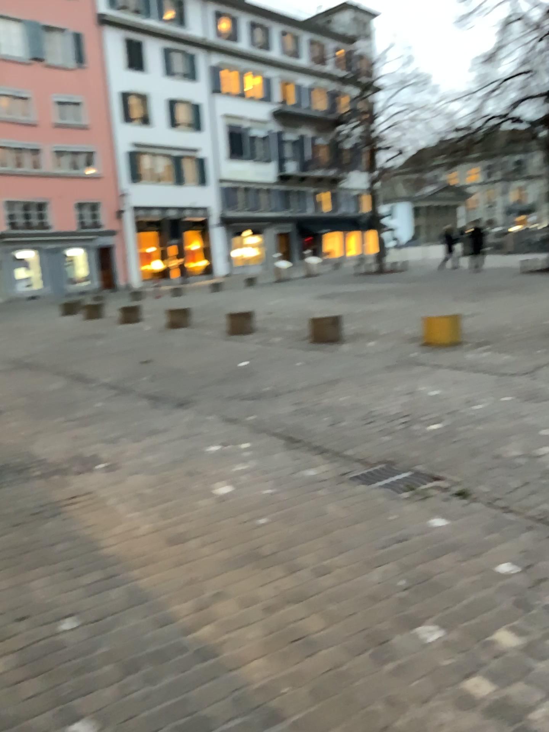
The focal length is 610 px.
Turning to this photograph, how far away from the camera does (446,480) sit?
12.4 feet

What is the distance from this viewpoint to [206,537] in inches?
124

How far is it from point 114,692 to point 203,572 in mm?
828

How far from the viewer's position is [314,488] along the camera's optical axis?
12.4 ft

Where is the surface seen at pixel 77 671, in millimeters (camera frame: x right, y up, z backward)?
(-684, -1095, -2133)

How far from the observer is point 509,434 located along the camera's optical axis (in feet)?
14.7

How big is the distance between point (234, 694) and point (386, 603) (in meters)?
0.77

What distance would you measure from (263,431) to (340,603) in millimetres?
2534

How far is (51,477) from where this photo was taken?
4.12 meters

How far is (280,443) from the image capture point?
4.72 m

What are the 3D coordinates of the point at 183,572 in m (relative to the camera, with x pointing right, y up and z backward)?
(-0.41, -0.98, -2.81)

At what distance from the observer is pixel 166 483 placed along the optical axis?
3.95 meters

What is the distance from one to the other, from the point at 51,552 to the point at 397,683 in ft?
6.13

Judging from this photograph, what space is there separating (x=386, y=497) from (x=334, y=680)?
1.65 m

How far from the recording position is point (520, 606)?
2.37 metres

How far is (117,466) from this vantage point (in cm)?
430

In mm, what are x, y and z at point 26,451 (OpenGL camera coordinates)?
(-1884, -714, -4656)
